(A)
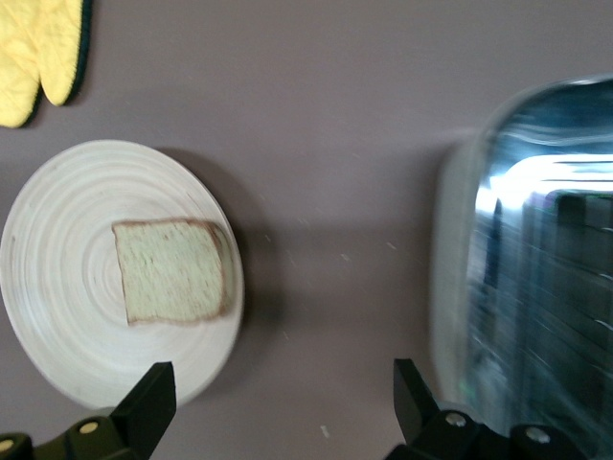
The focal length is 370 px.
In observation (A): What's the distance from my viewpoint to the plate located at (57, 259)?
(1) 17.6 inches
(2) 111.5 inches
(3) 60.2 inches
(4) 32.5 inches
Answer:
1
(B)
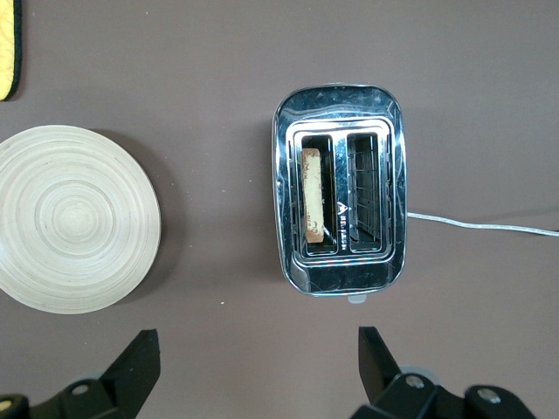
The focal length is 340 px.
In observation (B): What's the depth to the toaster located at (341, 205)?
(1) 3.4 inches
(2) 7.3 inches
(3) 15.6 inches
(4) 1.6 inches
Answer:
3
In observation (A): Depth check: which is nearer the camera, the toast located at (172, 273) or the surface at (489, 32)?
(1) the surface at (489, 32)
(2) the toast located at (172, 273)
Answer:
1
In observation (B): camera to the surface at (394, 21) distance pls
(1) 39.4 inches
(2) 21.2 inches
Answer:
2
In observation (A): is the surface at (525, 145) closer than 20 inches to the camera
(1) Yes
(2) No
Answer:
1
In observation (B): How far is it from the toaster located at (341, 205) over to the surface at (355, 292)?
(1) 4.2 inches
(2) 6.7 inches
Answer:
1
